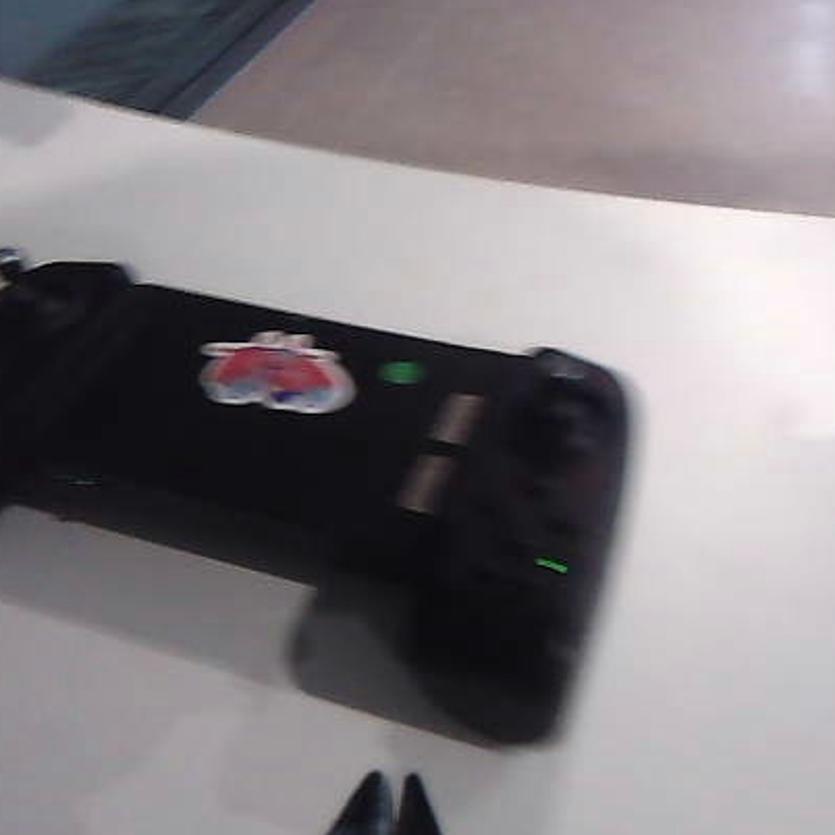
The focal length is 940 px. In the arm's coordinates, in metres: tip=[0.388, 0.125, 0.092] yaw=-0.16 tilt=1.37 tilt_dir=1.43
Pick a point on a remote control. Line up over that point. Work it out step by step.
Remote control: at (451, 474)
Going straight down, the gripper lands: below the image
Offset right in the image ≈ -0.007 m
Offset up in the image ≈ 0.125 m
Image right, in the arm's axes = (cos(yaw), sin(yaw)) = (cos(-0.16), sin(-0.16)) = (0.987, -0.159)
Image up, in the arm's axes = (-sin(yaw), cos(yaw)) = (0.159, 0.987)
Move = offset right * image right + offset up * image up = -0.007 * (0.987, -0.159) + 0.125 * (0.159, 0.987) = (0.013, 0.124) m
Goal = tip + move = (0.388, 0.125) + (0.013, 0.124) = (0.401, 0.249) m
Length of the move = sqrt(0.013^2 + 0.124^2) = 0.125 m
Lined up already (within 0.02 m)? 0.125 >= 0.02, so no
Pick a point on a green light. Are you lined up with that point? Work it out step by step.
Green light: at (406, 372)
Going straight down, the gripper lands: below the image
Offset right in the image ≈ -0.024 m
Offset up in the image ≈ 0.172 m
Image right, in the arm's axes = (cos(yaw), sin(yaw)) = (cos(-0.16), sin(-0.16)) = (0.987, -0.159)
Image up, in the arm's axes = (-sin(yaw), cos(yaw)) = (0.159, 0.987)
Move = offset right * image right + offset up * image up = -0.024 * (0.987, -0.159) + 0.172 * (0.159, 0.987) = (0.004, 0.174) m
Goal = tip + move = (0.388, 0.125) + (0.004, 0.174) = (0.392, 0.299) m
Length of the move = sqrt(0.004^2 + 0.174^2) = 0.174 m
Lined up (within 0.02 m)? 0.174 >= 0.02, so no
